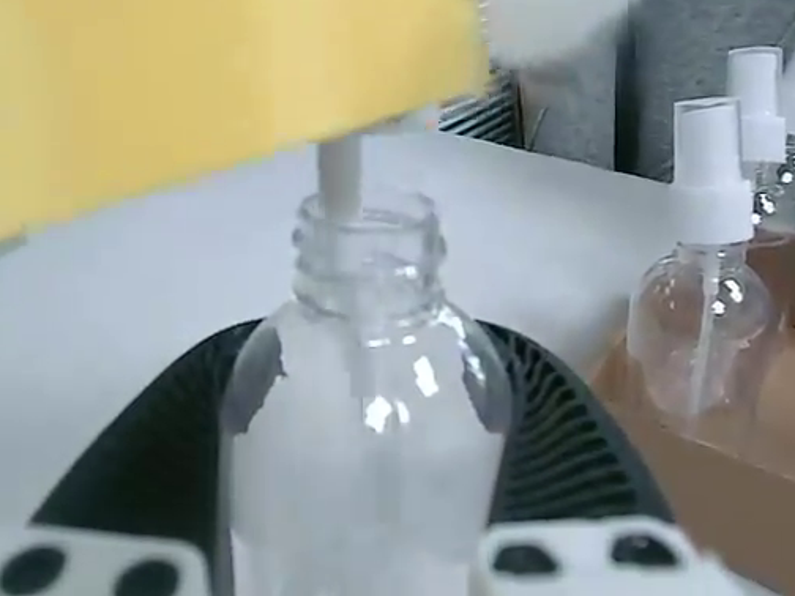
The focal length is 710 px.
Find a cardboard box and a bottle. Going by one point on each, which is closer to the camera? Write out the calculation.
Cardboard box: pixel (791, 511), depth: about 21.3 cm
Bottle: pixel (366, 410), depth: about 9.7 cm
Compare the depths: 9.7 < 21.3
Answer: bottle
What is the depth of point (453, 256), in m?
0.420
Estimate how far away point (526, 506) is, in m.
0.084
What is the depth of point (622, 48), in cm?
47.4
